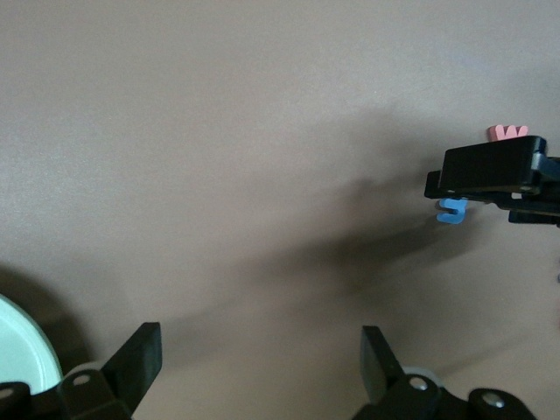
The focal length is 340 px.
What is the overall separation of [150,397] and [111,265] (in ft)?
0.388

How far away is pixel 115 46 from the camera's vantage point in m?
0.255

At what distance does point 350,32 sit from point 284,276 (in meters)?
0.218

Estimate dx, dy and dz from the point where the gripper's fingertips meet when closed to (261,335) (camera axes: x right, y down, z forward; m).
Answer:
(-0.009, 0.045, 0.135)

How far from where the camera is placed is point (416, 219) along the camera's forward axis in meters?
0.319

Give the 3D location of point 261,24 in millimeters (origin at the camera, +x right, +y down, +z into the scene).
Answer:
(-18, -154, 275)

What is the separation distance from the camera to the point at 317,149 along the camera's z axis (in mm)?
294

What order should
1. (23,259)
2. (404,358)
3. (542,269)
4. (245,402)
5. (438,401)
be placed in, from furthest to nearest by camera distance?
(542,269), (404,358), (245,402), (23,259), (438,401)

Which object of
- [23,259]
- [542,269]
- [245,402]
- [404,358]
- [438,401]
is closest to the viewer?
[438,401]

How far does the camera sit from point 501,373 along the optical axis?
35.7 centimetres

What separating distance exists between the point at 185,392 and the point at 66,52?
288 millimetres

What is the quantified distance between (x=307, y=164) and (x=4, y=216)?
0.778 feet

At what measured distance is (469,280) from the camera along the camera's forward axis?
13.29 inches

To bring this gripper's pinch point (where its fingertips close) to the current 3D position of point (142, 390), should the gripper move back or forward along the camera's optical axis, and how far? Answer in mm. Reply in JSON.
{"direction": "back", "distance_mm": 34}

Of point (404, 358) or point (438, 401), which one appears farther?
point (404, 358)

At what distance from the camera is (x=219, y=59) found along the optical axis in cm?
27.1

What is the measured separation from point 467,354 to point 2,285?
42.3 centimetres

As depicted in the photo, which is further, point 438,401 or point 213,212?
point 213,212

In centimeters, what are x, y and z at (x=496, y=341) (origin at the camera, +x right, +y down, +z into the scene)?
(22.4, 13.4, 35.2)

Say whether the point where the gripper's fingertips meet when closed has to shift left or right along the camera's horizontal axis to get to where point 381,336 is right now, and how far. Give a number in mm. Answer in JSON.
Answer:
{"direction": "right", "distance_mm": 50}

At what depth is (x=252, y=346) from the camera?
0.299 meters

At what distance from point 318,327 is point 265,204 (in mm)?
123

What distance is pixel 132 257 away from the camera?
0.272 m

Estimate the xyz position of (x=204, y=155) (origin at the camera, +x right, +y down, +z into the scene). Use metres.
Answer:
(-0.064, -0.048, 0.276)

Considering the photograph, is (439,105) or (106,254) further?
(439,105)

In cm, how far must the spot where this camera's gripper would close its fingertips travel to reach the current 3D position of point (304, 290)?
14.2

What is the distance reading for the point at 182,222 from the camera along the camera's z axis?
0.277 metres
